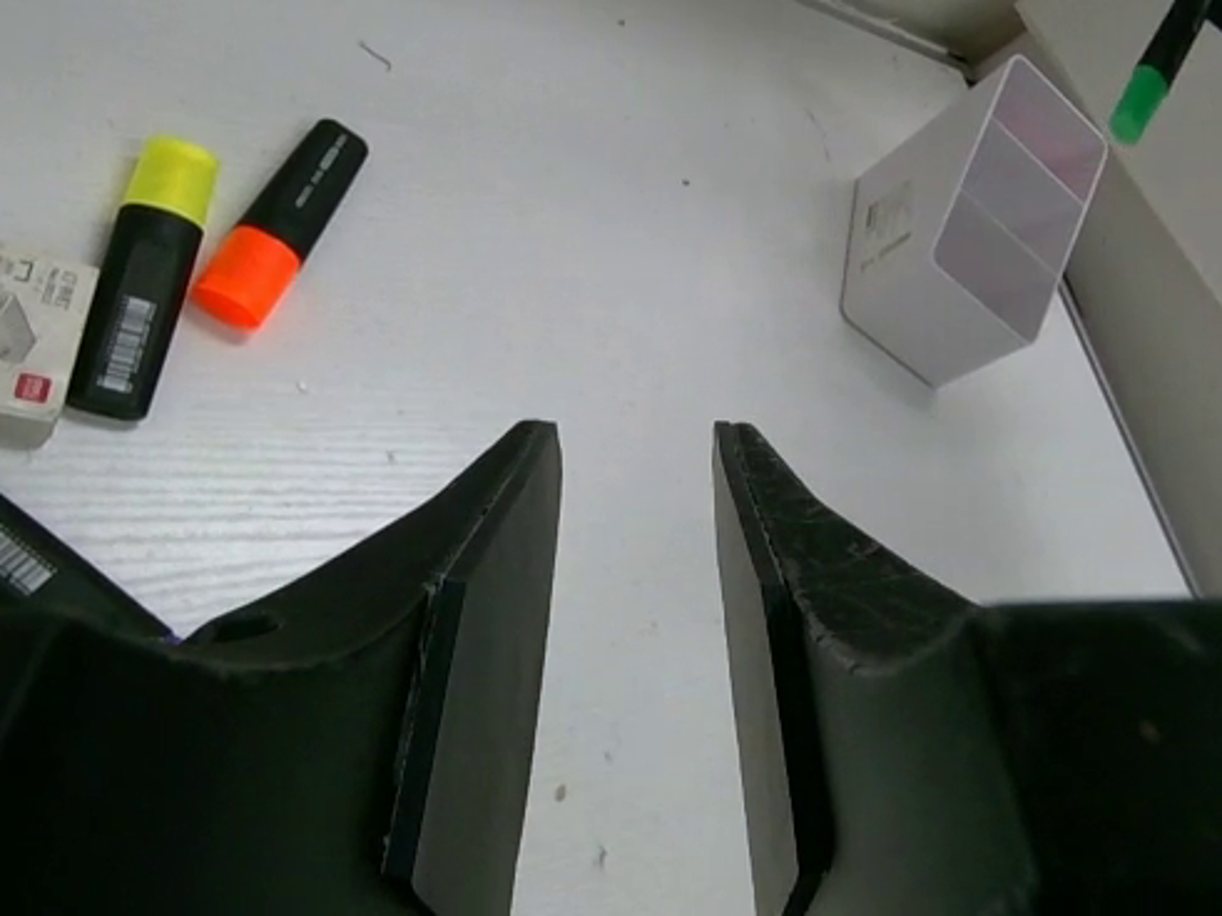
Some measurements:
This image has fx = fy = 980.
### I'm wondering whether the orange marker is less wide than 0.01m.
no

